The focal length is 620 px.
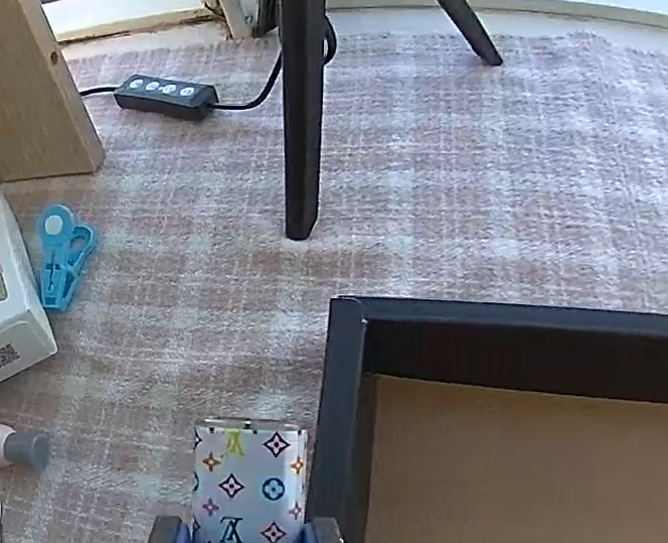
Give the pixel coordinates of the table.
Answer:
[646, 186]

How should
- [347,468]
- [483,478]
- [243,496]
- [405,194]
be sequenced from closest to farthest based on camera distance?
[243,496], [347,468], [483,478], [405,194]

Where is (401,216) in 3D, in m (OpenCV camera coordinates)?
(0.032, -0.026, 0.291)

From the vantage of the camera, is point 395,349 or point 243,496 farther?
point 395,349

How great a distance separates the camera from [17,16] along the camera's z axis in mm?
259

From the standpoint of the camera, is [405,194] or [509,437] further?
[405,194]

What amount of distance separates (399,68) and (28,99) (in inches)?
8.10

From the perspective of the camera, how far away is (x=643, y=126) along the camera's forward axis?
306 millimetres

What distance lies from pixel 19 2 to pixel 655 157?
0.325m

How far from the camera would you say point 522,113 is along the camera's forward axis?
0.317m

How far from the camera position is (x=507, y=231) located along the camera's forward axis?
0.920ft

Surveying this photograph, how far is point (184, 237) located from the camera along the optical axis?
0.302 m

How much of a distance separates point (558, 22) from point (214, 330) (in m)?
0.283

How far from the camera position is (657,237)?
0.887ft

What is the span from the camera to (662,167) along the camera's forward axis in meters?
0.291

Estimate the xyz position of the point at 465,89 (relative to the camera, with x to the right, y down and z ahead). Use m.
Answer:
(0.074, -0.102, 0.331)

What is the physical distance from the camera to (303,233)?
289mm

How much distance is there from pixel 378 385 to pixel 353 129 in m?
0.144
